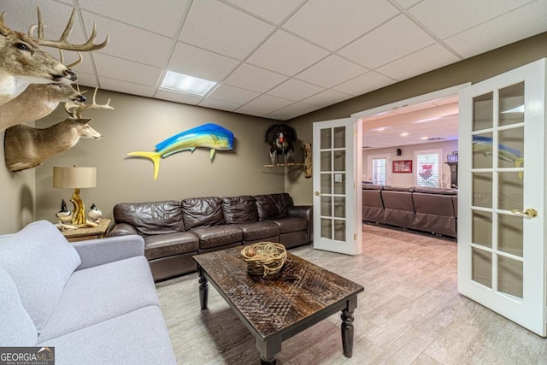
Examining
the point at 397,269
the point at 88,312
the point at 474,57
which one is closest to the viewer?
the point at 88,312

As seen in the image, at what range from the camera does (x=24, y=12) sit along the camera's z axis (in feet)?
4.96

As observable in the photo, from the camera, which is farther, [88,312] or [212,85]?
[212,85]

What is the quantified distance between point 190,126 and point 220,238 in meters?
1.93

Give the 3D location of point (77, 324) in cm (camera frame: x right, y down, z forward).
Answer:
(-100, 73, 111)

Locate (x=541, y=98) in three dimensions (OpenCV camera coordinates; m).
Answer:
(1.99, -0.62, 1.62)

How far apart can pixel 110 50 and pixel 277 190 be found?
338 cm

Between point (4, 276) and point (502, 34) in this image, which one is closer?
point (4, 276)

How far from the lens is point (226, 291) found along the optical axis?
141 centimetres

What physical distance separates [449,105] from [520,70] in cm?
251

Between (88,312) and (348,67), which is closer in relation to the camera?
(88,312)

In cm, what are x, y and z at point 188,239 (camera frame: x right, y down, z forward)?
(-105, 70, 267)

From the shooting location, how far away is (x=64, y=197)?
2746 millimetres

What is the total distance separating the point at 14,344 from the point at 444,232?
5303mm

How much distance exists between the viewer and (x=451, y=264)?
2.93 metres

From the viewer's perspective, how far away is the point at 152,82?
2689mm

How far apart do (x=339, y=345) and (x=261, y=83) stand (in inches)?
110

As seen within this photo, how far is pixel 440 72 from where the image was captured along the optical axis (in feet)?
8.00

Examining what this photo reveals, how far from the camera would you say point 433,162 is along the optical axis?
806 cm

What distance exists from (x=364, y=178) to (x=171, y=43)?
991 cm

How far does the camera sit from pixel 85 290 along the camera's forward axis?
1418 millimetres

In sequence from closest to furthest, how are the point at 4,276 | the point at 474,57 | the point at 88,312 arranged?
the point at 4,276 → the point at 88,312 → the point at 474,57

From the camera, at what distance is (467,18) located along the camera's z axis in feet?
5.38
